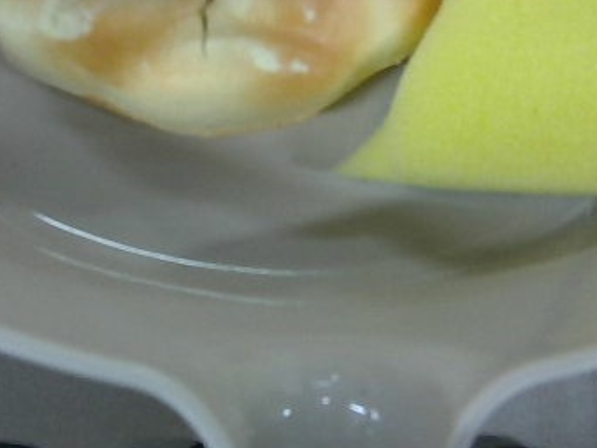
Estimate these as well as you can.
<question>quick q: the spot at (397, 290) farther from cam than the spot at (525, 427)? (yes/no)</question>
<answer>no</answer>
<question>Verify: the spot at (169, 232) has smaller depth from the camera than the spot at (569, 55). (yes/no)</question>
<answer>no</answer>
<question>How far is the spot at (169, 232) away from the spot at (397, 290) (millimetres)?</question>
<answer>47</answer>
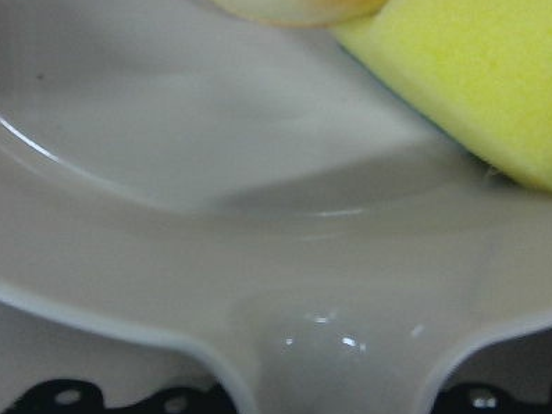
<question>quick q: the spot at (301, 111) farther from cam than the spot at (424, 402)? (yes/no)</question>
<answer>yes</answer>
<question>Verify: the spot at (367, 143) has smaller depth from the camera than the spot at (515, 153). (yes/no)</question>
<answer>no</answer>
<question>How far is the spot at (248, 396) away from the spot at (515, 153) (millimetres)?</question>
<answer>78</answer>
